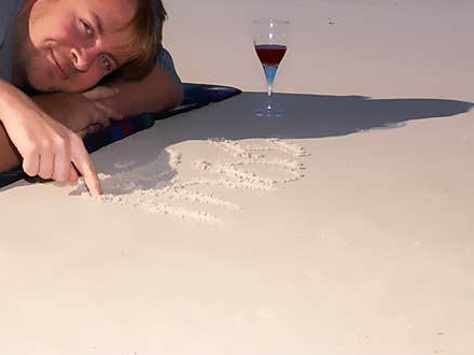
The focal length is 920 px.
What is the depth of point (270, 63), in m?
3.066
